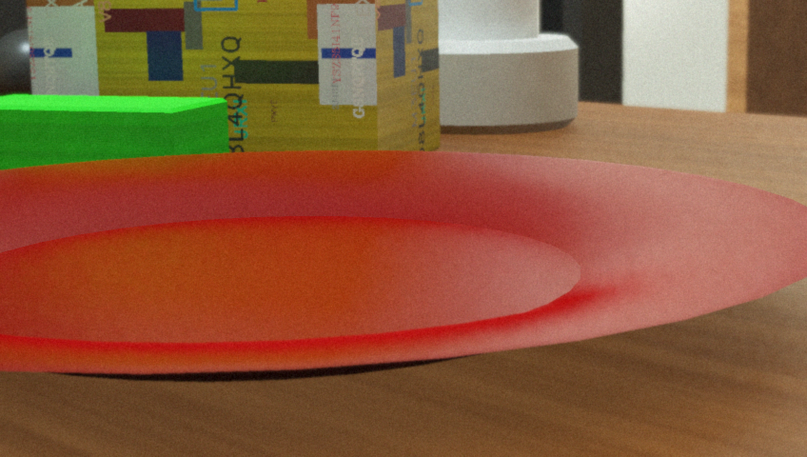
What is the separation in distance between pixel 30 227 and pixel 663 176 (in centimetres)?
14.8

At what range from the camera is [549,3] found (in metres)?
1.581

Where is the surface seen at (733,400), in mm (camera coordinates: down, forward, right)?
(25, 216, 49)

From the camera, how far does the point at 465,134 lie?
1.822 feet

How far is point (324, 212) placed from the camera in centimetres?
35.8

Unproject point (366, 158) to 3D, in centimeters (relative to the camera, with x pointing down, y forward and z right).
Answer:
(-1.9, 39.1, -1.0)

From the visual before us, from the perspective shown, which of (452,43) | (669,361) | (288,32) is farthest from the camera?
(452,43)

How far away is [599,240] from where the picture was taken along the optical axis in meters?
0.307

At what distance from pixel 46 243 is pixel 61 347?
12.5 cm

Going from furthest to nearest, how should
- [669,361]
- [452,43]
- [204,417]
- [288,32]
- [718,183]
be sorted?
[452,43] > [288,32] > [718,183] > [669,361] > [204,417]

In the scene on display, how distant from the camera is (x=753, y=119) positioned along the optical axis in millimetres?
591

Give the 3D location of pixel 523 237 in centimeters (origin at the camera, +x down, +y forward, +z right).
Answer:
(0.2, 32.5, 2.7)

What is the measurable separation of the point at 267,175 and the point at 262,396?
16.2cm

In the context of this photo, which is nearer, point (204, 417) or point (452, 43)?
point (204, 417)

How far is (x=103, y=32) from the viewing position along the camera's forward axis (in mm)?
471

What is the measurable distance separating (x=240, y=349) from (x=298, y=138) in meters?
0.257

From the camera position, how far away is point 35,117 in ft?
1.374

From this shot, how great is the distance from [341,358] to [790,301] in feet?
0.394

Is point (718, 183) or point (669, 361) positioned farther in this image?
point (718, 183)

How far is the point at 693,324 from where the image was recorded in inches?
10.29

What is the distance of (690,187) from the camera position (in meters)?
0.332

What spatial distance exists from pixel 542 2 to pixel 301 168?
4.042 ft
